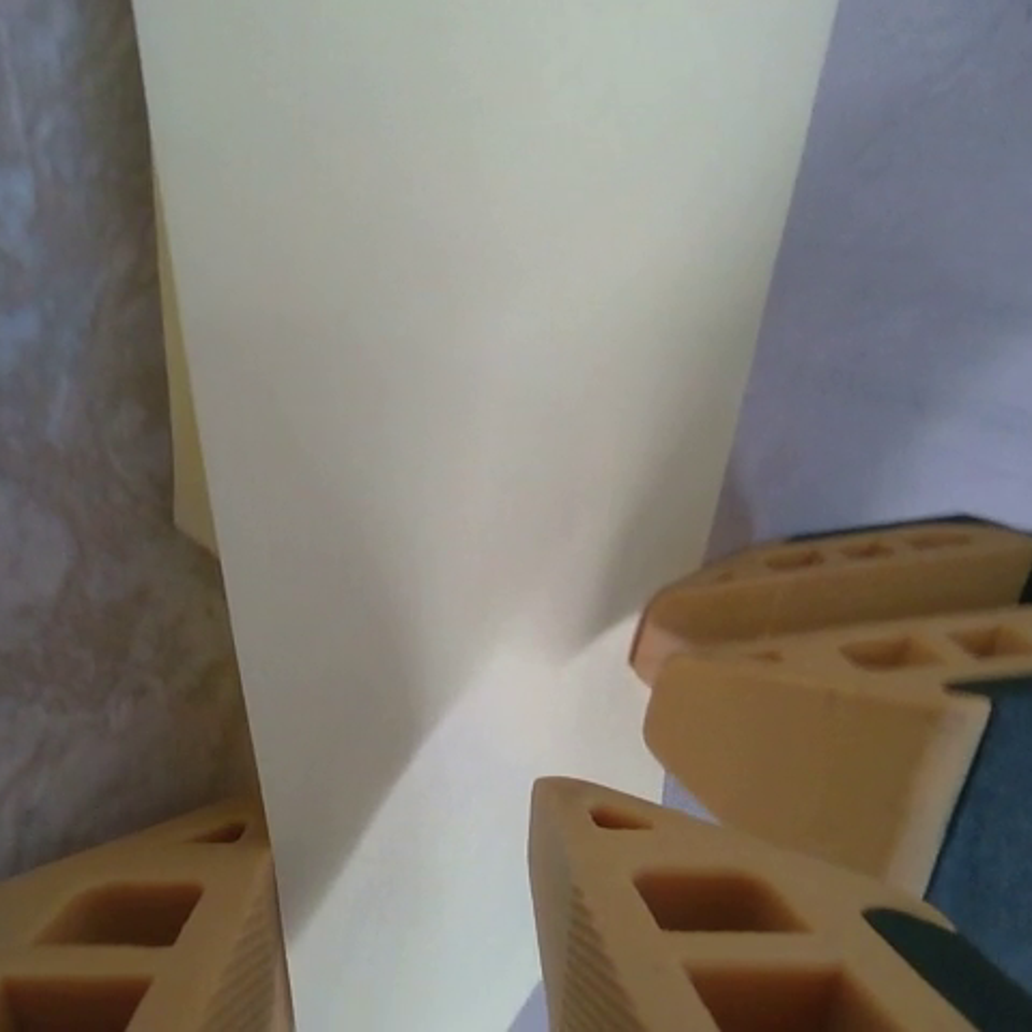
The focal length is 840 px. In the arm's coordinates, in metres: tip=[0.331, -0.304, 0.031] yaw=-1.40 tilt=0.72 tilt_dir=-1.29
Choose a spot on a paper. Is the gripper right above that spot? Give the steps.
Paper: at (478, 231)
Going straight down, the gripper lands at: (357, 772)
Gap right in the image ≈ 0.018 m
Gap up in the image ≈ 0.061 m
Image right, in the arm's axes = (cos(yaw), sin(yaw)) = (cos(-1.40), sin(-1.40)) = (0.170, -0.985)
Image up, in the arm's axes = (-sin(yaw), cos(yaw)) = (0.985, 0.170)
Move = gap right · image right + gap up · image up = 0.018 · (0.170, -0.985) + 0.061 · (0.985, 0.170) = (0.063, -0.007) m
New position = tip + move = (0.331, -0.304) + (0.063, -0.007) = (0.394, -0.311) m
Distance to move = √(0.063² + (-0.007)²) = 0.063 m
Lined up (within 0.02 m)? 0.063 ≥ 0.02, so no
